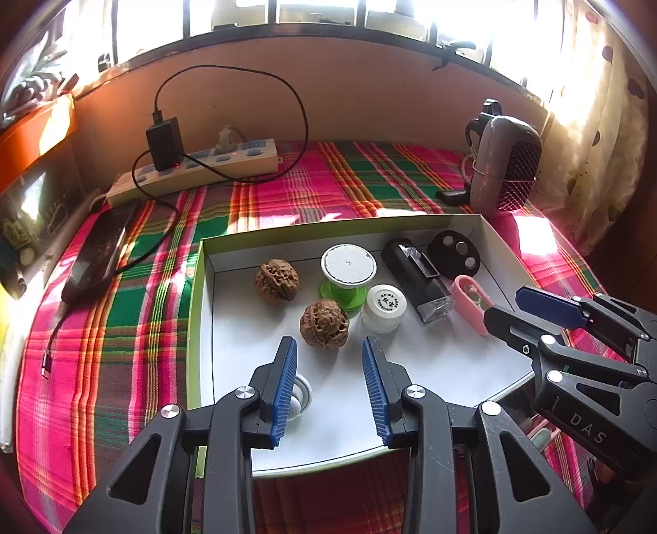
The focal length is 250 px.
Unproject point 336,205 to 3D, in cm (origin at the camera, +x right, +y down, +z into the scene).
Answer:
(0.9, -7.7, 25.5)

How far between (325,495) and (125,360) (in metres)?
0.16

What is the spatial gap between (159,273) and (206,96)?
30.6 cm

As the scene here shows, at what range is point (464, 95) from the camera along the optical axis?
1.125 ft

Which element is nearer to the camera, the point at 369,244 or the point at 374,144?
the point at 369,244

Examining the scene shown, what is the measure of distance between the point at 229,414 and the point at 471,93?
581 mm

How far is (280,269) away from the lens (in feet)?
0.52

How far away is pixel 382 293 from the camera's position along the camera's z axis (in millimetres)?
158

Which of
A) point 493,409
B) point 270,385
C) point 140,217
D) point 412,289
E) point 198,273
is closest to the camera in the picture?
point 493,409

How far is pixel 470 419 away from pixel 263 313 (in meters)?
0.14

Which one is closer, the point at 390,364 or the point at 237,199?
the point at 390,364

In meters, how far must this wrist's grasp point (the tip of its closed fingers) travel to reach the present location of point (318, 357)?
0.02

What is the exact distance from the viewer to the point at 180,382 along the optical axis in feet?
0.42

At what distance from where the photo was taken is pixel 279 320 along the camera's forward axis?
0.528 ft

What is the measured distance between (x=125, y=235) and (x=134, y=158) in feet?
0.78

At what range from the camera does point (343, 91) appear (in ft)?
1.09

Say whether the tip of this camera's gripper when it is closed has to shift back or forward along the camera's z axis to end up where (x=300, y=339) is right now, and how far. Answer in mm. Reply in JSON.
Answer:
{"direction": "forward", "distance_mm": 23}

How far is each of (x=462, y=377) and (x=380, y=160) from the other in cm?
32.5

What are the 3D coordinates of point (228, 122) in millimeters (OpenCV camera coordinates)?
(-163, -255, 331)

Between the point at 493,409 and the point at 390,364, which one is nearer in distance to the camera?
the point at 493,409

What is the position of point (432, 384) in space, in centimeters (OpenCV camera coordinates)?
(6.4, 6.5, 13.8)

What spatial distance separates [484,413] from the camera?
0.06m

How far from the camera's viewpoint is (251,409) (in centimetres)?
7.2

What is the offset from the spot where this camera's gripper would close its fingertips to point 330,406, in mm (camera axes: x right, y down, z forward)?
(1, 35, -3)

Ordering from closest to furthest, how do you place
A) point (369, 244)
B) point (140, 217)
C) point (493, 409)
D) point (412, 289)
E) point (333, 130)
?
point (493, 409) → point (412, 289) → point (369, 244) → point (140, 217) → point (333, 130)

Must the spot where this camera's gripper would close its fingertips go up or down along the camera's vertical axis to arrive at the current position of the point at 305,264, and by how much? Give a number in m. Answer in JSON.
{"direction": "up", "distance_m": 0.046}

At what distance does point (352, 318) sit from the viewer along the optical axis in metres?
0.17
